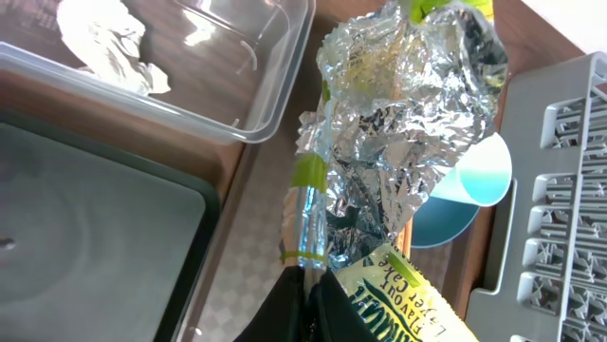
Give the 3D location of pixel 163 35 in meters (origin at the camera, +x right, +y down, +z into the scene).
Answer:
(-0.130, -0.124, 0.279)

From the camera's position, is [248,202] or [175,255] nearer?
[175,255]

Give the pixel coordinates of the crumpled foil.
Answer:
[408,133]

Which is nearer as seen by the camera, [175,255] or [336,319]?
[336,319]

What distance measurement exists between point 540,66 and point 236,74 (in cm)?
48.6

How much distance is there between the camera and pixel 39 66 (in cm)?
16.6

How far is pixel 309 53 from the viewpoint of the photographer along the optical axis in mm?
333

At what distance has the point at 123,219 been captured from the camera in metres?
0.257

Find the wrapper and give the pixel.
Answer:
(398, 284)

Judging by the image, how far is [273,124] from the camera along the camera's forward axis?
0.695 feet

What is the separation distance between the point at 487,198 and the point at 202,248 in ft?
0.905

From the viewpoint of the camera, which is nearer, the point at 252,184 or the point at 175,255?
the point at 175,255

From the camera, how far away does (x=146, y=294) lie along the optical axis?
25.9cm

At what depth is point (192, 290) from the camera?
269 mm

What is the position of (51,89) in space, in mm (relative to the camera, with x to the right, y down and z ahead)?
(-205, -66, 245)

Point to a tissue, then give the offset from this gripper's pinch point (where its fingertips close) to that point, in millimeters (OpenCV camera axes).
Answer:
[108, 38], offset (-146, -132, 131)

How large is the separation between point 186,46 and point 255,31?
6.6 cm

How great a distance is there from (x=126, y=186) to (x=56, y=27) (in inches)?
5.55

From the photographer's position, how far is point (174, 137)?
0.278 meters

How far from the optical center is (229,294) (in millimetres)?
284
